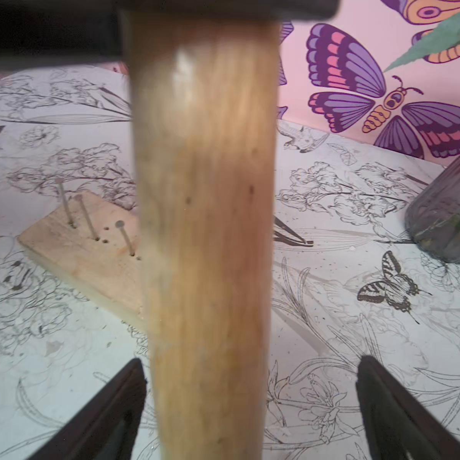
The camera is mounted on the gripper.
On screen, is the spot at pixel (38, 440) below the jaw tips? Yes.
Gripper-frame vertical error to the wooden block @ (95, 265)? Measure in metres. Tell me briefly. Move the gripper 0.048 meters down.
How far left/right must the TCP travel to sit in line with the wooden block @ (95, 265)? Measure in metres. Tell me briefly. Roughly 0.144 meters to the left for the wooden block @ (95, 265).
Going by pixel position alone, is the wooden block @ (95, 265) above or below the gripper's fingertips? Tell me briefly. The wooden block @ (95, 265) appears above the gripper's fingertips in the picture.
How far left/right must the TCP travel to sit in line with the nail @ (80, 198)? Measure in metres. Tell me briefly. Roughly 0.191 meters to the left for the nail @ (80, 198).
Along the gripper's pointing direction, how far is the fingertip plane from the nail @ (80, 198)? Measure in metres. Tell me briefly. 0.204 meters ahead.
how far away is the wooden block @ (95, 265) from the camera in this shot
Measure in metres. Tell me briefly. 0.236 meters, roughly.
